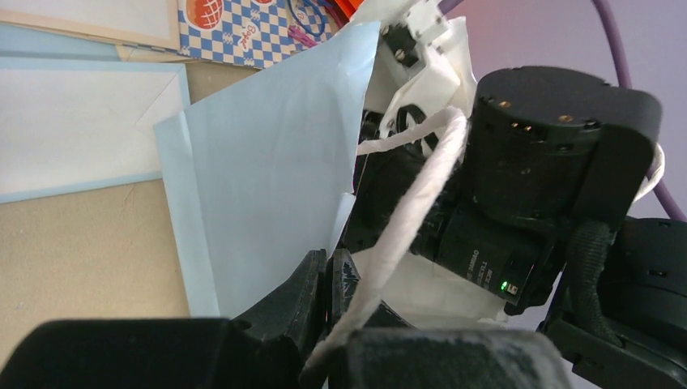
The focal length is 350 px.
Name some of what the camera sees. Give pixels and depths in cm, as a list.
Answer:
- blue-checked paper (236, 33): 38.8 cm

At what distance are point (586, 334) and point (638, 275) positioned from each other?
0.117 ft

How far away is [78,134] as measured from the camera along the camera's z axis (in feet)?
0.973

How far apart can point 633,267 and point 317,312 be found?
0.147m

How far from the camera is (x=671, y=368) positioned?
12.6cm

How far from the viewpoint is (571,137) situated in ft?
0.410

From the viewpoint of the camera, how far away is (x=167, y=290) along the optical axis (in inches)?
13.68

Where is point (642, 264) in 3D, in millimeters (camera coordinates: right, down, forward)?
(128, 29, 150)

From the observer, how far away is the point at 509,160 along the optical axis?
142 millimetres

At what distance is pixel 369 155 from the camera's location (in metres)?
0.214

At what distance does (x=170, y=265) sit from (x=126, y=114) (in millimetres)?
150

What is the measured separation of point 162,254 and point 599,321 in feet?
1.162

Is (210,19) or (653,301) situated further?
(210,19)

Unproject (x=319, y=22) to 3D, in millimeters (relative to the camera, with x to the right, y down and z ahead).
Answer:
(-41, -244, 481)

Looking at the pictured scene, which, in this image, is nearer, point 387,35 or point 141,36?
point 387,35

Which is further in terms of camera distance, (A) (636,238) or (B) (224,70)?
(B) (224,70)

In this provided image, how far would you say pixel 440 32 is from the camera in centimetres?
19.6

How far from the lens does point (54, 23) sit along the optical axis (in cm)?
29.0
